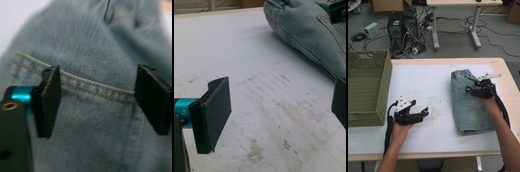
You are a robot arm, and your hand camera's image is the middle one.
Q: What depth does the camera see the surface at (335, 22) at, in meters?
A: 0.249 meters.
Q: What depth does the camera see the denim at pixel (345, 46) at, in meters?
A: 0.270 meters.
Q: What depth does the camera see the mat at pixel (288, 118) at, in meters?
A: 0.173 meters.
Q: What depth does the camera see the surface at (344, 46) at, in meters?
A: 0.268 meters.
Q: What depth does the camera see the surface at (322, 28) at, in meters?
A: 0.253 meters.
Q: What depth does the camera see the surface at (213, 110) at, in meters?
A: 0.080 meters.
